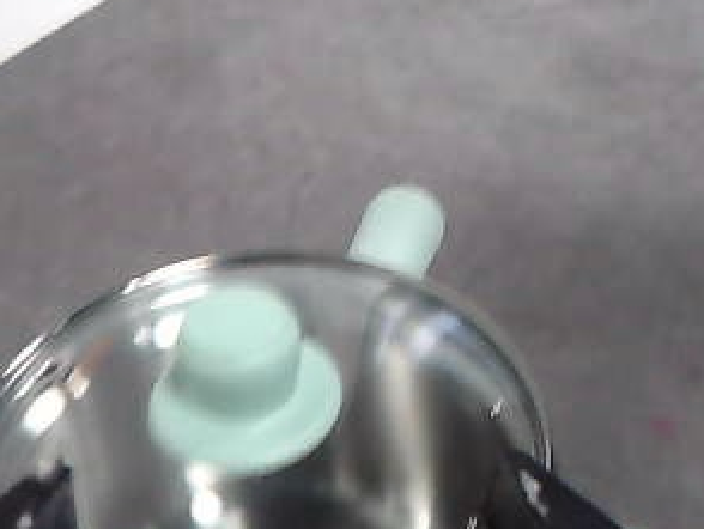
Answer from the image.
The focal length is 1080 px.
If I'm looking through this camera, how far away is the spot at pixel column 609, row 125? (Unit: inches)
26.9 in.
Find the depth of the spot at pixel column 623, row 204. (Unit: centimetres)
61.8 cm.
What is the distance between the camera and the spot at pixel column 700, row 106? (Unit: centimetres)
69.6 cm.
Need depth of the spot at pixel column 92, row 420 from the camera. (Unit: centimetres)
32.2 cm.
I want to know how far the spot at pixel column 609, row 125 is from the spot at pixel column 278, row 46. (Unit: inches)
9.8 in.
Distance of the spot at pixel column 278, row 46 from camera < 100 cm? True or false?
True.
